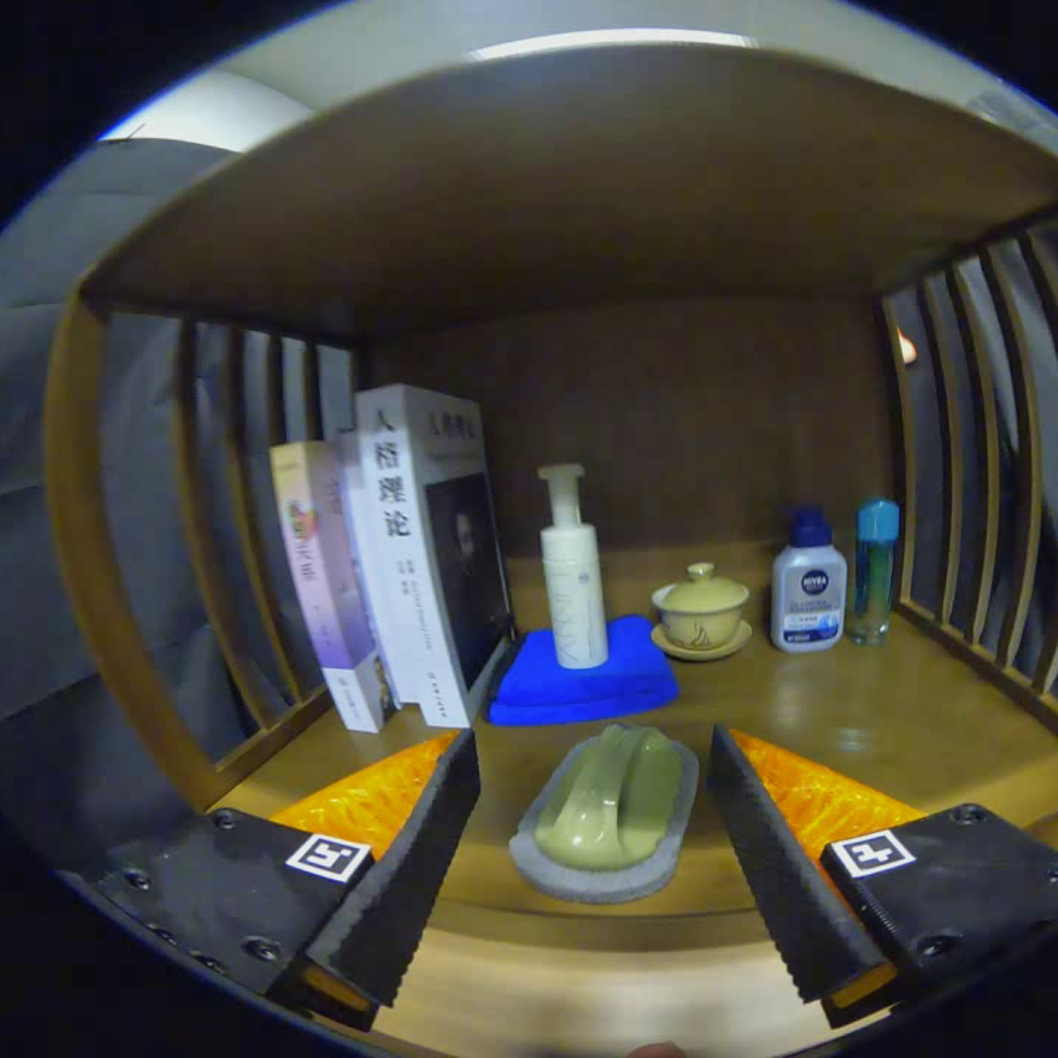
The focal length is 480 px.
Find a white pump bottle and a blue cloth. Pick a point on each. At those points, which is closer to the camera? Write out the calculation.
White pump bottle: pixel (572, 567), depth ≈ 35.2 cm
Blue cloth: pixel (547, 692), depth ≈ 31.9 cm
Depths: 31.9 < 35.2
Closer to the camera: blue cloth
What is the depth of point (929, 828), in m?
0.062
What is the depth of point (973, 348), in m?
0.244
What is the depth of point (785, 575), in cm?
36.4
